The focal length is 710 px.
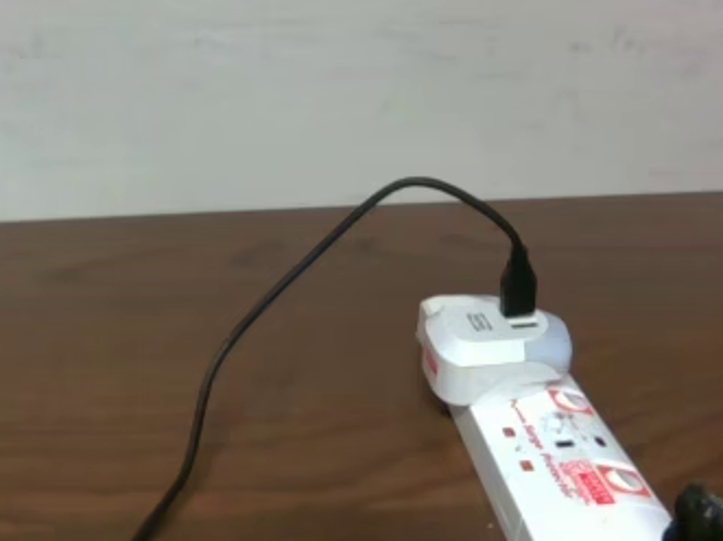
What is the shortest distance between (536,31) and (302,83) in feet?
0.627

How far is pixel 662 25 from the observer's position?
0.607m

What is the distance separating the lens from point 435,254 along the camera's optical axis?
0.546m

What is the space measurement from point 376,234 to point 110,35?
256 mm

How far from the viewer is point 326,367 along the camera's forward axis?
410mm

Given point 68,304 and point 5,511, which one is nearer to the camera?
point 5,511

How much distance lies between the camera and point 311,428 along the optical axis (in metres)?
0.361

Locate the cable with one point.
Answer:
[195, 433]

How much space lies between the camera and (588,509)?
0.932 ft

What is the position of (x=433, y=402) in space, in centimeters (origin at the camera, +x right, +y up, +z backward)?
(3.8, -7.2, -38.7)

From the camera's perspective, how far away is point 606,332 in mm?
455

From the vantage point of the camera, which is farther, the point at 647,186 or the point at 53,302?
the point at 647,186

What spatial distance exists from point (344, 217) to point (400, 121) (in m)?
0.092

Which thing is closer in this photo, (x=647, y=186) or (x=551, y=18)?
(x=551, y=18)

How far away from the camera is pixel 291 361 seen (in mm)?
415

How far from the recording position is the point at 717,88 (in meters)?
0.640

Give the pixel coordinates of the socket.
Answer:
[551,474]

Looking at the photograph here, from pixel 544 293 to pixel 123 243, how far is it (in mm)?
319

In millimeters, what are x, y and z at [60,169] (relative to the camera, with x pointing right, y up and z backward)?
(-250, 84, -570)
